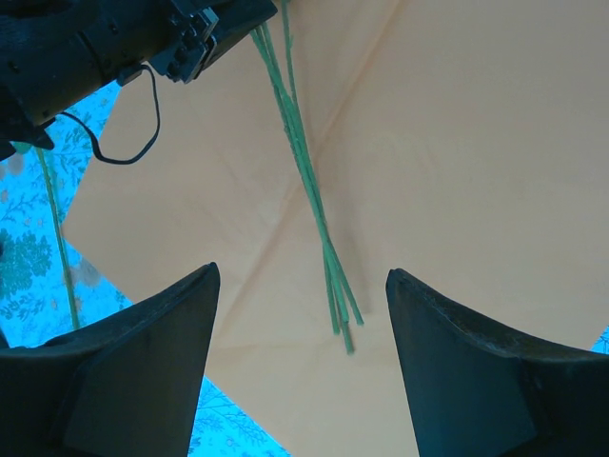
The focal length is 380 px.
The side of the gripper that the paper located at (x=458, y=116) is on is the right.
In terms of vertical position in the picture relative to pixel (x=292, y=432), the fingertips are further up.
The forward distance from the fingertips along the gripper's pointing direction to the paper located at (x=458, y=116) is 0.20m.
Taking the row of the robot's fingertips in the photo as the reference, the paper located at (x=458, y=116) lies above it.
